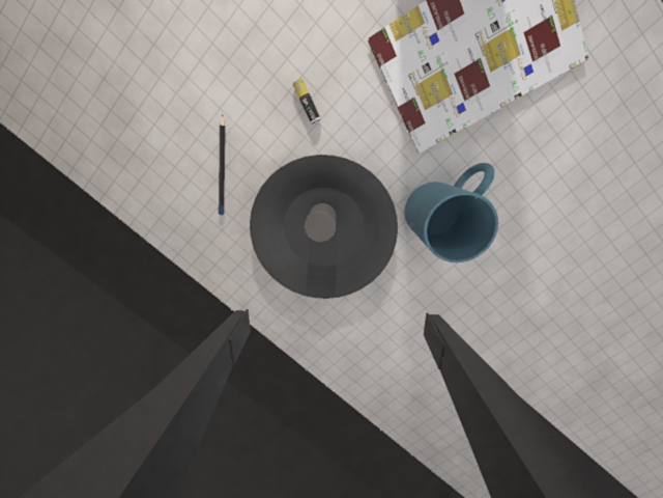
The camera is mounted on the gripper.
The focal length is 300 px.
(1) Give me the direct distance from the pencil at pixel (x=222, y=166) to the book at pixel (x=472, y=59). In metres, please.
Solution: 0.333 m
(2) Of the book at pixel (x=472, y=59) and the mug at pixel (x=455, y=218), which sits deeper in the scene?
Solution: the mug
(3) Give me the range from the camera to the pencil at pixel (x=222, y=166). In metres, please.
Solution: 0.394 m
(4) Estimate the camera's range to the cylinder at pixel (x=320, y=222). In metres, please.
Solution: 0.357 m
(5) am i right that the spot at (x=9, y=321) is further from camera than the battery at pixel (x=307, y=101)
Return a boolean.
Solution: true
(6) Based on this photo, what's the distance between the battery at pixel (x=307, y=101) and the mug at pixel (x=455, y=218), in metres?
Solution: 0.249 m
